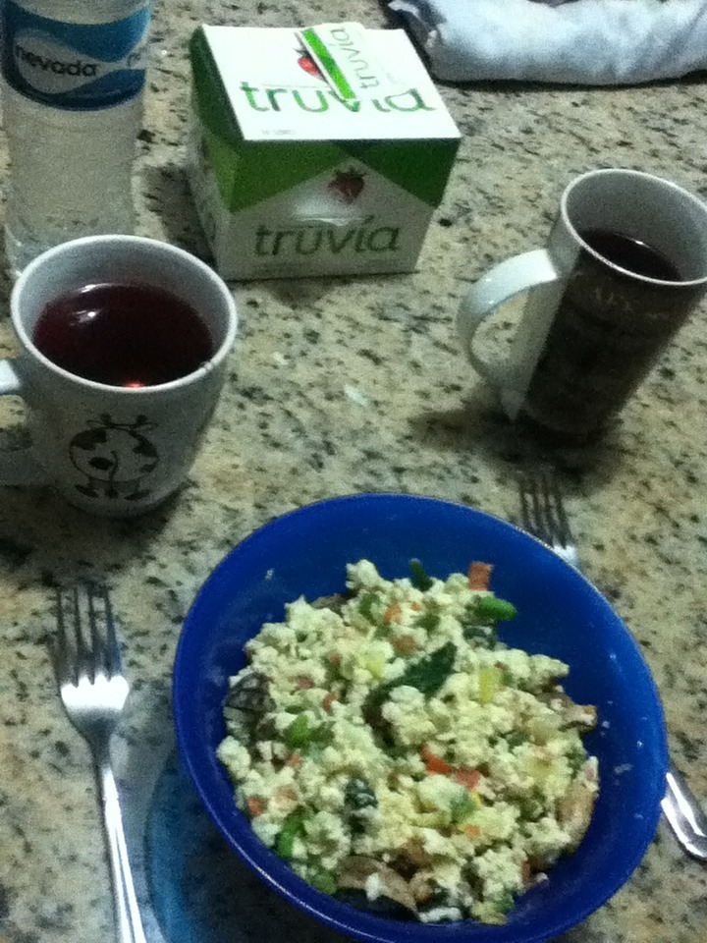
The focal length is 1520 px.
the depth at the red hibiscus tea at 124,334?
61.0 centimeters
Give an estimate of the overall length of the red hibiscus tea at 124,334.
7.1 centimeters
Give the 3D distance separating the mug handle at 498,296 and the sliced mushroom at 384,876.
25.7 centimeters
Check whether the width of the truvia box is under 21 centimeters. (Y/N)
Y
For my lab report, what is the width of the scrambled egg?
12.4 centimeters
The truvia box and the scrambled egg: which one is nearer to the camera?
The scrambled egg
